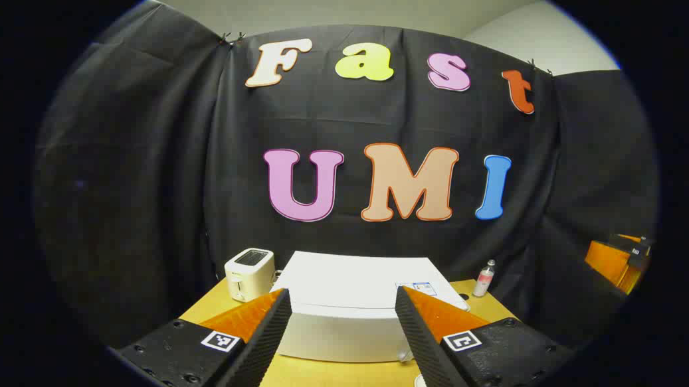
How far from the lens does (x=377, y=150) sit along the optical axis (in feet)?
2.382

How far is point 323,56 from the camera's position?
744mm

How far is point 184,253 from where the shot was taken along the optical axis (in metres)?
0.658

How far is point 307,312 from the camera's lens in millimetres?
311

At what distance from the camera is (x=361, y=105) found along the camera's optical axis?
73.6cm

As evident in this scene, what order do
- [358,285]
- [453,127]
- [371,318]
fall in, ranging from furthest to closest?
[453,127] → [358,285] → [371,318]

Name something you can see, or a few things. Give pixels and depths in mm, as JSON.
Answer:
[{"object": "white toaster", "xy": [250, 273], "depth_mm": 566}, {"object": "small bottle", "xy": [485, 279], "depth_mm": 610}, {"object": "white microwave", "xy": [350, 284], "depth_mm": 421}]

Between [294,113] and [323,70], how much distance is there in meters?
0.252

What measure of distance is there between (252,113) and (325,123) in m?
0.327

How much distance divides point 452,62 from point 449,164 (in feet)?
1.866

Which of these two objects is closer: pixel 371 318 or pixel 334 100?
pixel 371 318

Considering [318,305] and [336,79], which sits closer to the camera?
[318,305]

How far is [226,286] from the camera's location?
642mm

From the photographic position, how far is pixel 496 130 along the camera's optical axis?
27.45 inches

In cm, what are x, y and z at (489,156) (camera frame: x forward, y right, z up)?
(69.8, 58.1, 16.8)

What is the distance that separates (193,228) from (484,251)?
1.243 meters

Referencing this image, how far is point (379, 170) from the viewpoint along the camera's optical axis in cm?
72.8

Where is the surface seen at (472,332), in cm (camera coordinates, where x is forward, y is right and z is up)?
(6.4, 6.0, -7.3)
